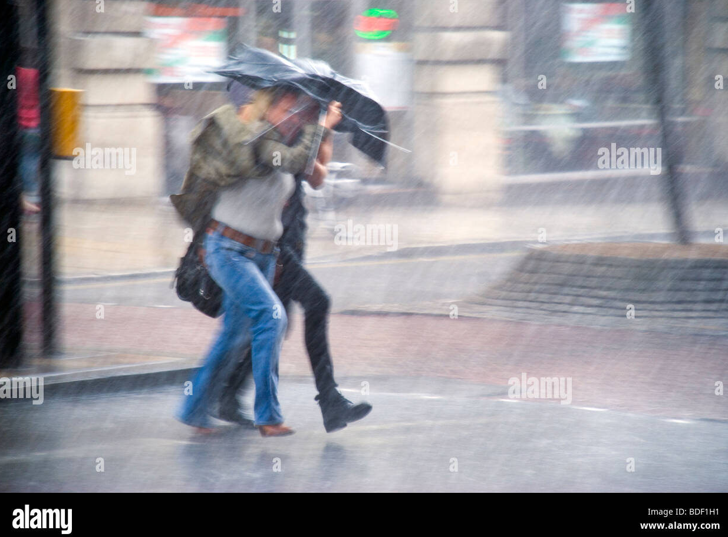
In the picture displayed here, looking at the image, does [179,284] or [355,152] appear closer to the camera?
[179,284]

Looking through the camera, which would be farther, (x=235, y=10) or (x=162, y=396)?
(x=235, y=10)

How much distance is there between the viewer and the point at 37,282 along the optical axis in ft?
75.0

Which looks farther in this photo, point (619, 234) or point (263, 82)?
point (619, 234)

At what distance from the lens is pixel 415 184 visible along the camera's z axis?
35247mm

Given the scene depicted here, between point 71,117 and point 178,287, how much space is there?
2.98 metres

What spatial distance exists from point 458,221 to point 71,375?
18069 mm

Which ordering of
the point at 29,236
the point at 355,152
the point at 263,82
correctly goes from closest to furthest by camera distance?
the point at 263,82 < the point at 29,236 < the point at 355,152

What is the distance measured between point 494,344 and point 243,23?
18276 millimetres

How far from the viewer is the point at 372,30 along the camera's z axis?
116 feet

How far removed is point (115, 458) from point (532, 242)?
671 inches

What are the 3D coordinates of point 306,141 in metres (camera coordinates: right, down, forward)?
(-0.26, -0.56, 10.80)

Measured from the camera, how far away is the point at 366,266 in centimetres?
2462

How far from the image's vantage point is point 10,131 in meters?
13.6

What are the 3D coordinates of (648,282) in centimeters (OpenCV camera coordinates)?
(218, 11, 1867)

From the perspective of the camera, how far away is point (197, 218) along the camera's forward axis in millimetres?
11352

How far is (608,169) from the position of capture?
38525 mm

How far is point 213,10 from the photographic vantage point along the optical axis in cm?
3384

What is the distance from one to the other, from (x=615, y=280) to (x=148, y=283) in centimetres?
513

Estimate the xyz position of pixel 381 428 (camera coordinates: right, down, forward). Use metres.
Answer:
(0.09, 0.81, 12.24)

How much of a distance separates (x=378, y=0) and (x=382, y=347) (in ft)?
62.4

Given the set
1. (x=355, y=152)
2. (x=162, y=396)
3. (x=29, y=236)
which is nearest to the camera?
(x=162, y=396)

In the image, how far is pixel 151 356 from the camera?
1489 centimetres
